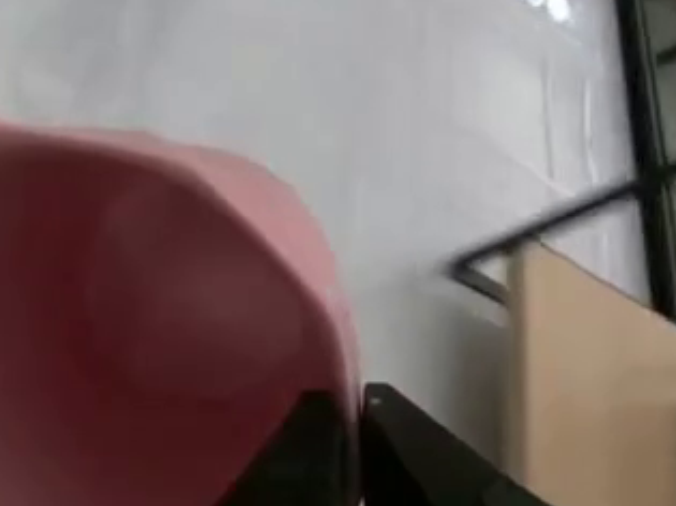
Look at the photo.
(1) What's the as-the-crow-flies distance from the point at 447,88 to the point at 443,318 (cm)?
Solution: roughly 15.4 cm
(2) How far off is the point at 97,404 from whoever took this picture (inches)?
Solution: roughly 5.9 in
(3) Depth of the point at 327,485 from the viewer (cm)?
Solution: roughly 7.1 cm
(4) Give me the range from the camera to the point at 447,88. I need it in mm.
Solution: roughly 436 mm
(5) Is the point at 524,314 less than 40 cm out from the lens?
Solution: yep
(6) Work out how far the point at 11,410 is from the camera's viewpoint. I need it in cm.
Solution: roughly 13.2 cm
